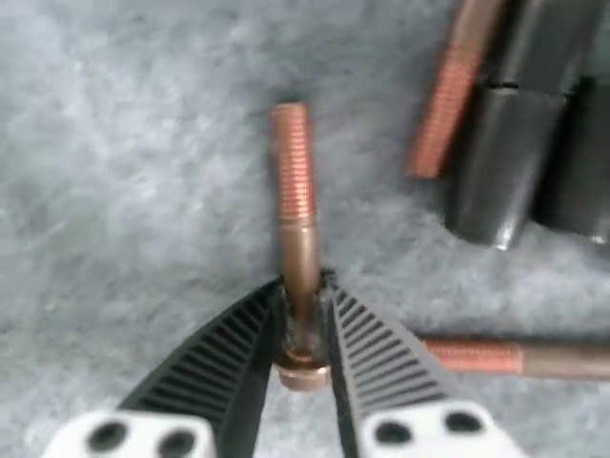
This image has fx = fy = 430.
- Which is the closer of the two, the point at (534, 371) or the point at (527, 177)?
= point at (527, 177)
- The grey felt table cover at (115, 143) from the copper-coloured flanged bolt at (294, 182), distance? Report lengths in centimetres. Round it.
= 5
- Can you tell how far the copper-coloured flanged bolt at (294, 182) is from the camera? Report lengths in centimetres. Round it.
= 12
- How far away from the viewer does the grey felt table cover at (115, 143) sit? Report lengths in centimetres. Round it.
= 12
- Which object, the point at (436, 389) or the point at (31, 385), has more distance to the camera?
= point at (31, 385)
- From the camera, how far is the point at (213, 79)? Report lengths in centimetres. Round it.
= 11
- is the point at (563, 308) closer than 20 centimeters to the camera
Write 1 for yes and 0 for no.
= 1
